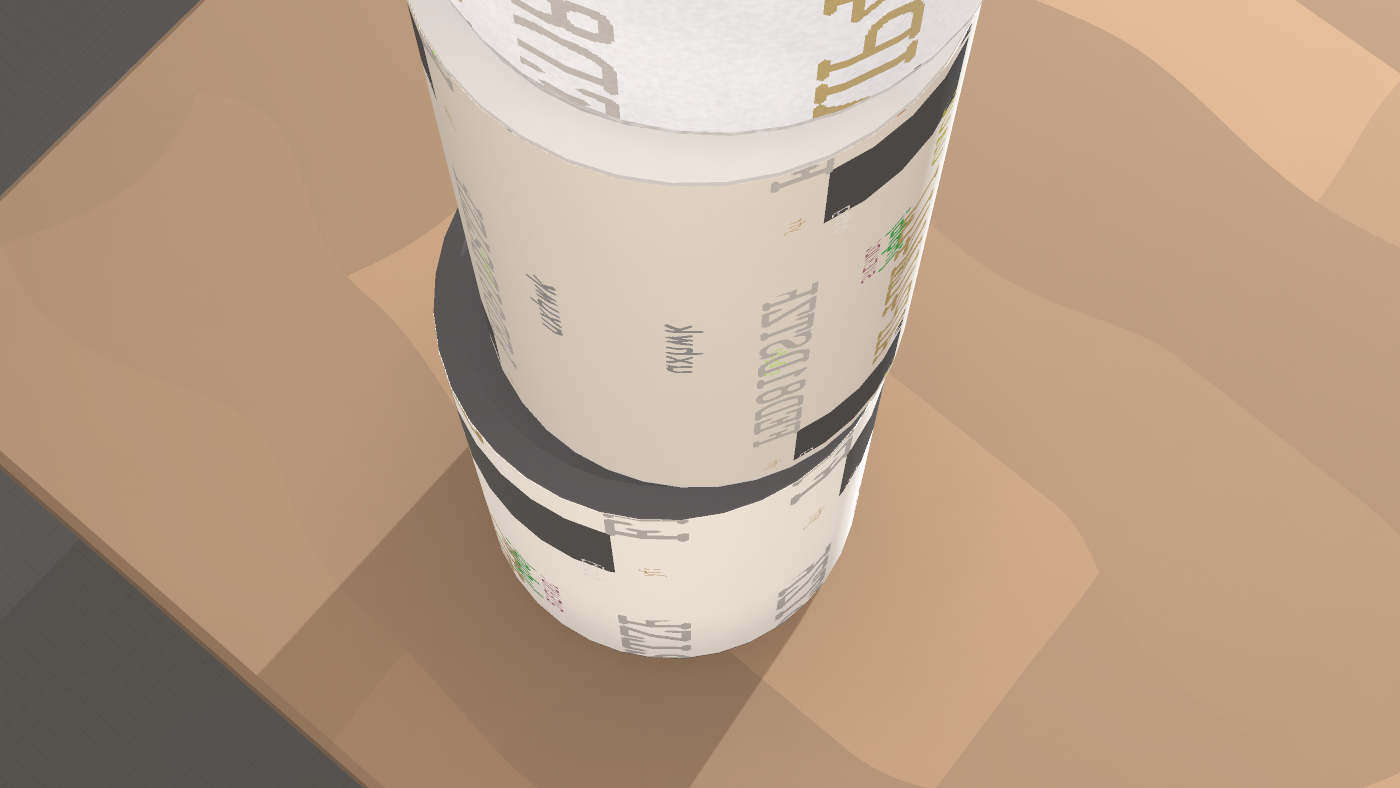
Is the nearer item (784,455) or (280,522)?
(784,455)

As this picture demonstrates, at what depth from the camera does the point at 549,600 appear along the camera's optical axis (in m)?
0.447

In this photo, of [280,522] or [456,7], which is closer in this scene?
[456,7]

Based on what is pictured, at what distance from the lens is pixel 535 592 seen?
45.2 cm

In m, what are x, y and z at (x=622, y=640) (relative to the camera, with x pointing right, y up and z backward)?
(-0.015, -0.047, -0.448)

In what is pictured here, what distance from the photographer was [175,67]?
0.504m

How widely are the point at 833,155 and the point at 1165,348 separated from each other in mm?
249

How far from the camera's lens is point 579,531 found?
37.9 centimetres

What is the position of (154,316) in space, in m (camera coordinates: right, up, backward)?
(-0.113, 0.016, -0.486)

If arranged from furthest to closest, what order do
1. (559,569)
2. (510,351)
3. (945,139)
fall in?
(559,569)
(510,351)
(945,139)

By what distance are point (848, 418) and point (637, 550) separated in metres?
0.048

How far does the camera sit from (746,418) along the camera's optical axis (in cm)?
32.5

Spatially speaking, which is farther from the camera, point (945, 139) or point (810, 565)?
point (810, 565)

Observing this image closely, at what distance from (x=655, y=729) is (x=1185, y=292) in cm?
14.3

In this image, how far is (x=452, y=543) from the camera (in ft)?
1.542

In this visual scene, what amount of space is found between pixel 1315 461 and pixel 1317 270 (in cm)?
4.2

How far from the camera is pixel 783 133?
246 mm

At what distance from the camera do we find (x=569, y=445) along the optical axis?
355mm

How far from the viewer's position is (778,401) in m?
0.322

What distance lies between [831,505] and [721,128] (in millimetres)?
172

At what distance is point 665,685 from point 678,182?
228 mm

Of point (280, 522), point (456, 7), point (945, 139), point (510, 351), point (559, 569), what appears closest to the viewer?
point (456, 7)

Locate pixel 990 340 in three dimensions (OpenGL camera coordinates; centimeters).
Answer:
(6.0, 1.1, -48.4)
